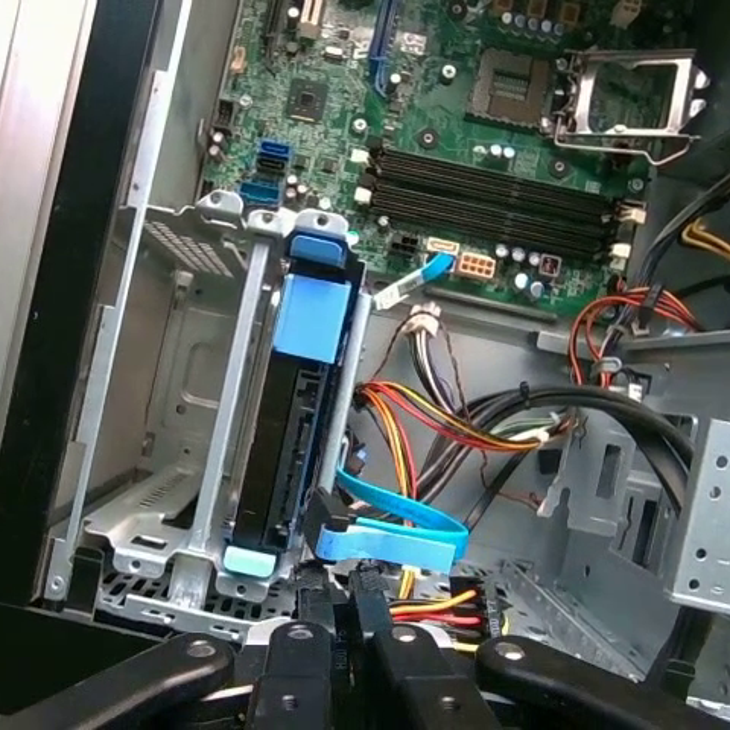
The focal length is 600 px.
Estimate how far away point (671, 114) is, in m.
0.312
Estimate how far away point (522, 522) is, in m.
0.351
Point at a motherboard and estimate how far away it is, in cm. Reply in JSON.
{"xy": [397, 114], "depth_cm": 33.8}
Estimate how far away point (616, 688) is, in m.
0.096
